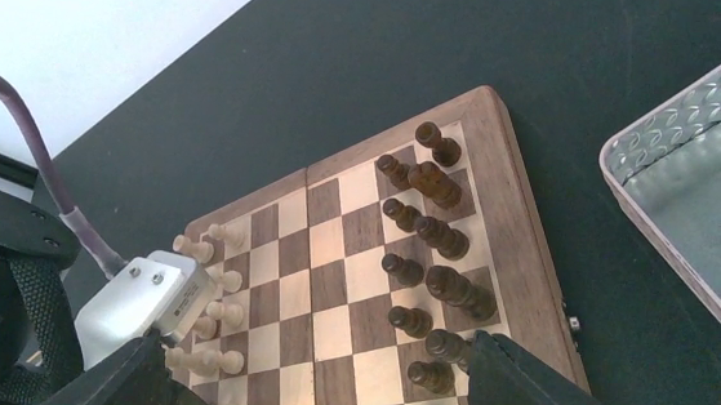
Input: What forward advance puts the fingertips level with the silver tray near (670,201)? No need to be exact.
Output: Approximately 6 inches
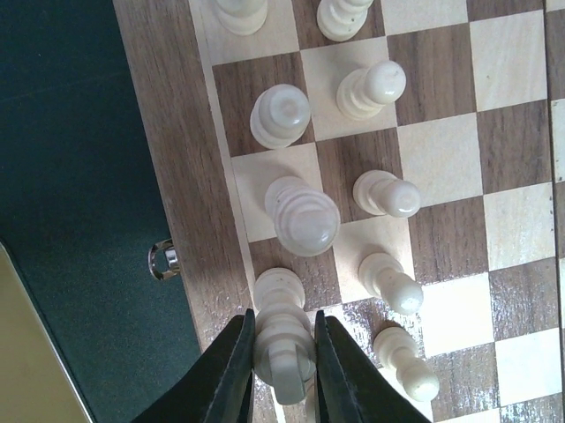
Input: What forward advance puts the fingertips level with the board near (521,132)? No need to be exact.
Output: Approximately 2 inches
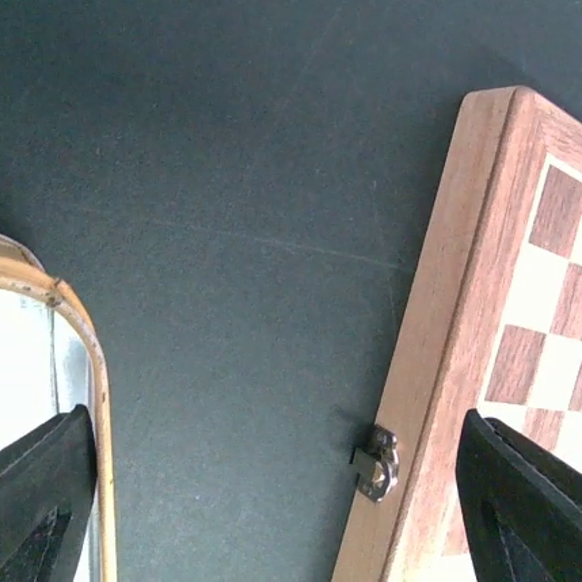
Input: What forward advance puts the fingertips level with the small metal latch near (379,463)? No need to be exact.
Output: Approximately 3 inches
